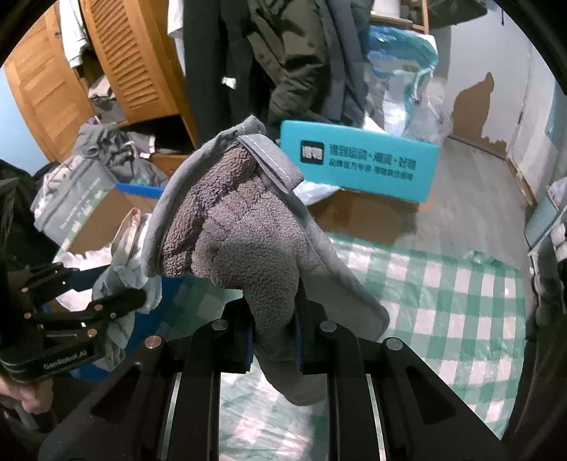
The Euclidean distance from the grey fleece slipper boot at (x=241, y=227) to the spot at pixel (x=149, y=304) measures 134 mm.
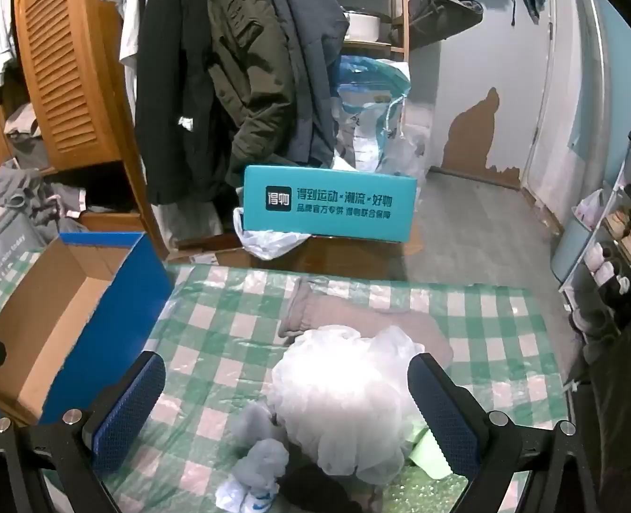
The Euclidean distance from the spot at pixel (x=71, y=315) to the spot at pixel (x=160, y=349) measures 225 mm.
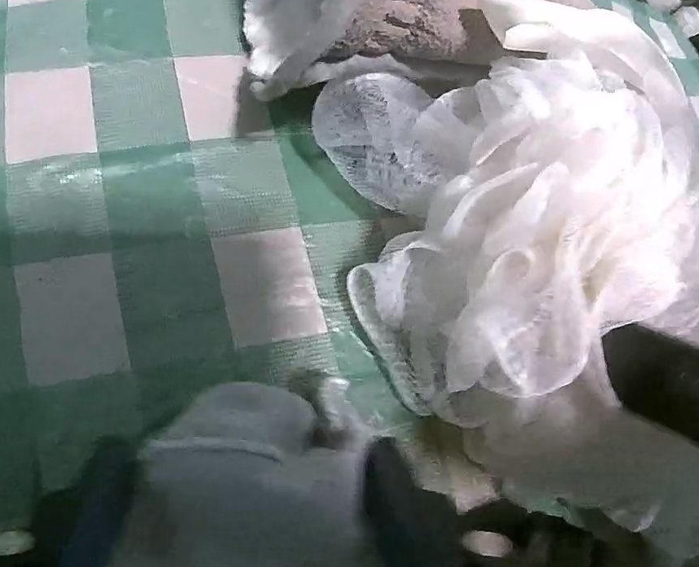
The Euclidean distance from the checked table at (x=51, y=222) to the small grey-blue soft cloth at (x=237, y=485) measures 90 mm.
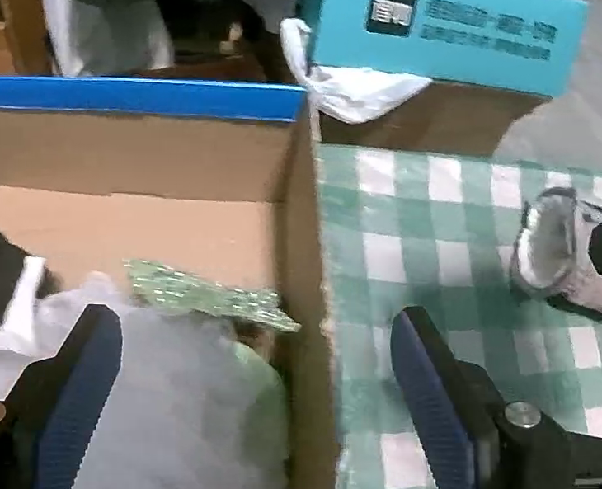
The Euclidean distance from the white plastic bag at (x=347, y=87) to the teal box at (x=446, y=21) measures 135 mm.
